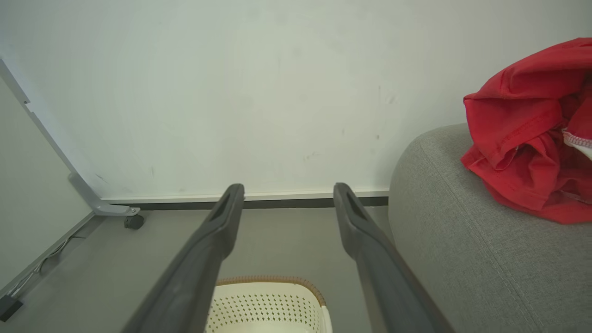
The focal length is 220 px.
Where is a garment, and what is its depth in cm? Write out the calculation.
Position in the image: (529, 109)
Edge pixels: (526, 57), (526, 212)
Apparent size = 212 - 57 = 155 px
Real size ≈ 16.1 cm
Depth = focal length · real size / apparent size = 220 · 16.1 / 155 = 22.9 cm
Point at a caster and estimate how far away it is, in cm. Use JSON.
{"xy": [134, 221], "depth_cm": 80.4}
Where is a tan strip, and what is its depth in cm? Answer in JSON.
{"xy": [278, 279], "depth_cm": 44.3}
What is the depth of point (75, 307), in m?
0.599
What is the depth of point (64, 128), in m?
0.725
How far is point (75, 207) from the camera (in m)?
0.771
